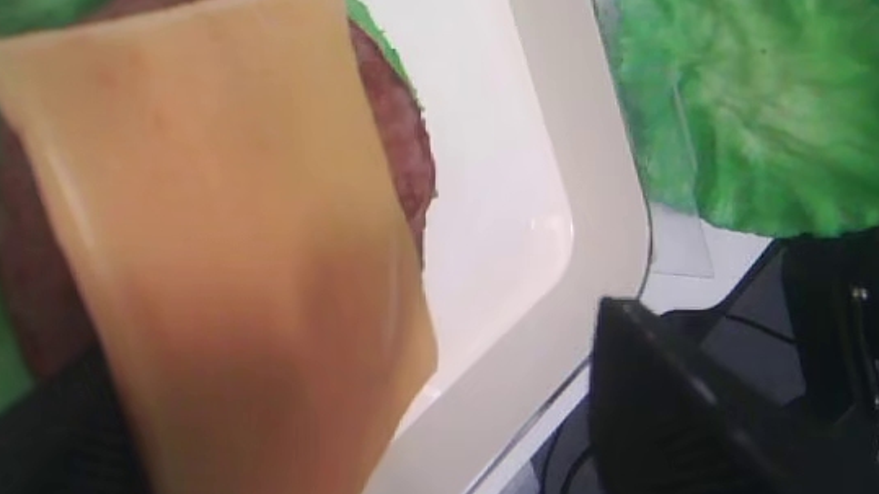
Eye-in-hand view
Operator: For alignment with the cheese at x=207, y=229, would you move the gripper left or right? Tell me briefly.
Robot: Relative to my fingers, the cheese at x=207, y=229 is on my left.
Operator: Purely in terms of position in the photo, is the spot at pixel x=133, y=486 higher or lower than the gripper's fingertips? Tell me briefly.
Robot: The spot at pixel x=133, y=486 is lower in the photo.
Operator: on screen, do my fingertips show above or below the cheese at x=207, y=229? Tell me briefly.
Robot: The fingertips appear below the cheese at x=207, y=229 in the picture.
